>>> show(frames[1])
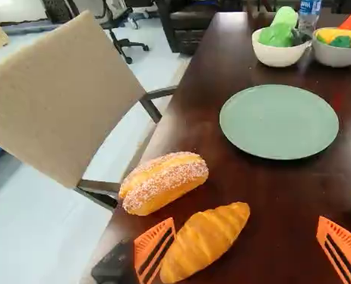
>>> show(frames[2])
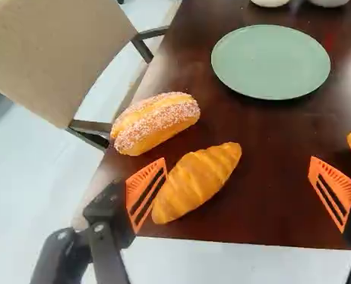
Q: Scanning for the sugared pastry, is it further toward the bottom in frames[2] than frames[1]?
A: No
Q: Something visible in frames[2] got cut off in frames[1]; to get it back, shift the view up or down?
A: Down
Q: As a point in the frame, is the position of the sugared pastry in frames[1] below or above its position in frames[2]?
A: Below
